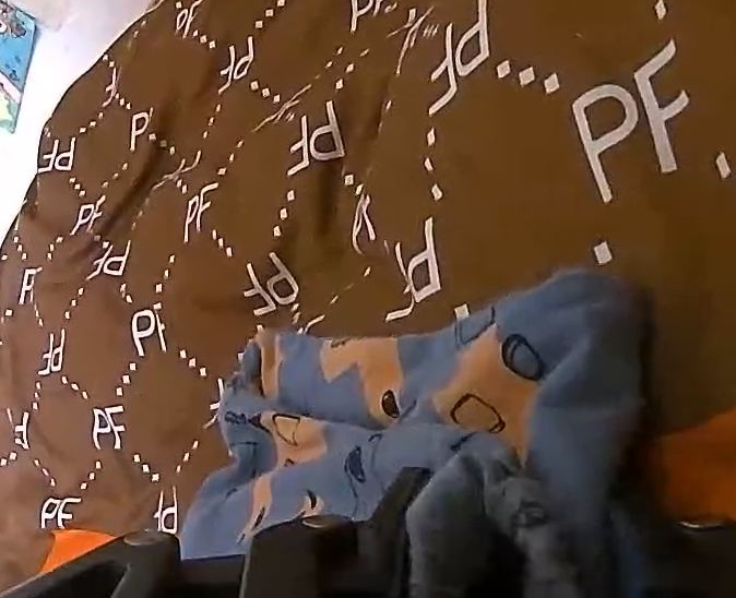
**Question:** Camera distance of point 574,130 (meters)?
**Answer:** Point 574,130 sits about 0.175 meters away.

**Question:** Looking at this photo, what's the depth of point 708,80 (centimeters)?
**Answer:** About 14.4 centimeters from the camera.

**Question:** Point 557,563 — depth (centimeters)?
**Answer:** It's about 10.2 centimeters away.

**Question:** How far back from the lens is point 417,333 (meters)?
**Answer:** I'd estimate 0.229 meters.

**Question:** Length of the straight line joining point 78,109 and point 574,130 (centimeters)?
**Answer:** About 49.1 centimeters, straight-line.

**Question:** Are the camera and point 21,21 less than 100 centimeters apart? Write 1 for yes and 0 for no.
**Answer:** 1

